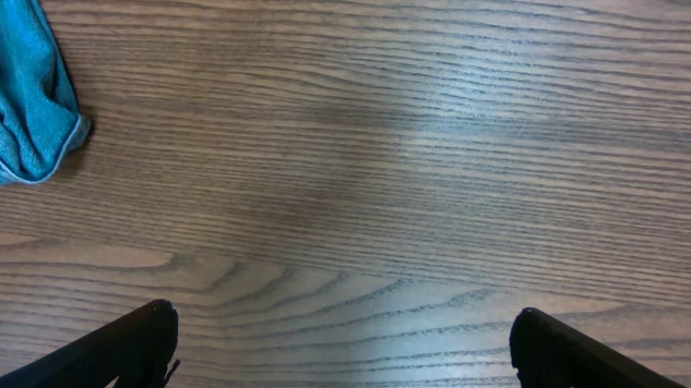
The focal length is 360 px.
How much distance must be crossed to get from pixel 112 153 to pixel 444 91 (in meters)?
0.190

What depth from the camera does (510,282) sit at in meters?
0.189

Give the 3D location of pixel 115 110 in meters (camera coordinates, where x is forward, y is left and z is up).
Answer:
(0.202, 0.132, 0.048)

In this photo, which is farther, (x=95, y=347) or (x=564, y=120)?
(x=564, y=120)

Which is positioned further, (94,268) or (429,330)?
(94,268)

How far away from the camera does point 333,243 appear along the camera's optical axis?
0.198 m

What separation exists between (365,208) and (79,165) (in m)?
0.172

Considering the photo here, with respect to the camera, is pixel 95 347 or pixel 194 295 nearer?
pixel 95 347

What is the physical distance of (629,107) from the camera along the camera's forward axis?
0.170 metres

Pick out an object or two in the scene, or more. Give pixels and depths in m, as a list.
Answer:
- jeans [30, 97]: 0.181 m

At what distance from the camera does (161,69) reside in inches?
7.68

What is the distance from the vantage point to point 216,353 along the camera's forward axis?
0.217m

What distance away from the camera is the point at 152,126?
0.201 meters

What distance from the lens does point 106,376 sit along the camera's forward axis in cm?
6.9

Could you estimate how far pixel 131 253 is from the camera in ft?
0.703

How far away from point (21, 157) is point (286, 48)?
145 mm

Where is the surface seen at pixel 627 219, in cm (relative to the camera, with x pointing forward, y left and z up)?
(17.7, -14.3, -1.3)

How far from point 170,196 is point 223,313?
0.076 meters
